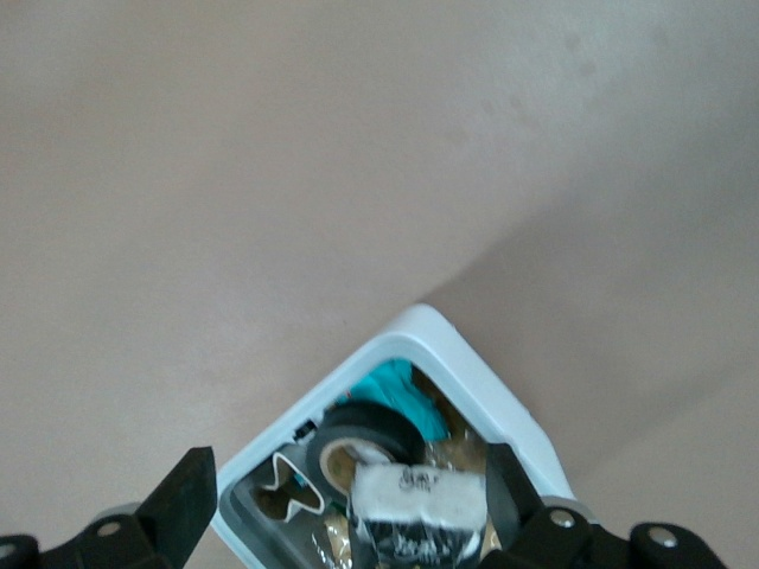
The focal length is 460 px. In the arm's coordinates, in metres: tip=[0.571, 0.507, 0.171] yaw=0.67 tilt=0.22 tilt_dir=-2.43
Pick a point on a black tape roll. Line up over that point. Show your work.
Black tape roll: at (359, 432)
Going straight down, the gripper lands at: (390, 387)
Gap right in the picture ≈ -0.011 m
Gap up in the picture ≈ -0.016 m
Picture right, in the arm's axes = (cos(yaw), sin(yaw)) = (cos(0.67), sin(0.67)) = (0.784, 0.621)
Picture up, in the arm's axes = (-sin(yaw), cos(yaw)) = (-0.621, 0.784)
Move = gap right · picture right + gap up · picture up = -0.011 · (0.784, 0.621) + (-0.016) · (-0.621, 0.784) = (0.001, -0.019) m
Goal = tip + move = (0.571, 0.507) + (0.001, -0.019) = (0.572, 0.488) m
Distance to move = √(0.001² + (-0.019)²) = 0.019 m
Lined up already (within 0.02 m)? 0.019 < 0.02, so yes
